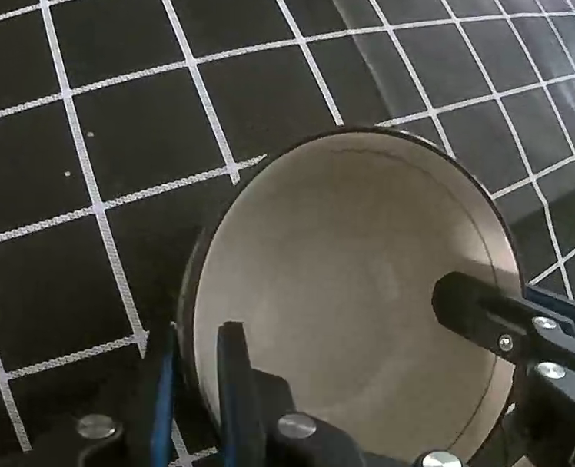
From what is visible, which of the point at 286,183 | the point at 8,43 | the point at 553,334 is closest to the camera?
the point at 553,334

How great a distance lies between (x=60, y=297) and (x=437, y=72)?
192 millimetres

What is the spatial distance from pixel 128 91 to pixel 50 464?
5.38 inches

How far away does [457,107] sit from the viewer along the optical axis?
0.693 feet

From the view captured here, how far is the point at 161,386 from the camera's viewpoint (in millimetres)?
90

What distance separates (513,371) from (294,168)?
90 mm

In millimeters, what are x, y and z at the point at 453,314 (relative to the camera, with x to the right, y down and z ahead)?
(52, 25, 138)

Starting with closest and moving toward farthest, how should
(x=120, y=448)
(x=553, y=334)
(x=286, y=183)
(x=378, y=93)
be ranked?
1. (x=120, y=448)
2. (x=553, y=334)
3. (x=286, y=183)
4. (x=378, y=93)

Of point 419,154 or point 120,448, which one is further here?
point 419,154

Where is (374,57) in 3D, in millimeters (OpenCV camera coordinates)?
(42, -78, 202)

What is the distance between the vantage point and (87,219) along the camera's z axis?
149 mm

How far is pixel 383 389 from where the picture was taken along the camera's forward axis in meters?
0.142

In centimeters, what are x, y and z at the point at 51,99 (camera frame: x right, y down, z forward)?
(-8.5, -4.9, 15.2)

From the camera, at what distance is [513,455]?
183 millimetres

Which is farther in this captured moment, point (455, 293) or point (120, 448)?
point (455, 293)

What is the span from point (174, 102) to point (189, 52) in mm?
24

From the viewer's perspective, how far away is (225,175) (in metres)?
0.168

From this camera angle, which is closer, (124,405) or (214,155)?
(124,405)

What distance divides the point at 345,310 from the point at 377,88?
104 mm

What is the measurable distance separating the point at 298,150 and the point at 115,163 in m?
0.070

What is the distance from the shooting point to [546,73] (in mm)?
245

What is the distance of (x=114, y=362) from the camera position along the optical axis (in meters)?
0.143

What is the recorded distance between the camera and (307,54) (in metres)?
0.190
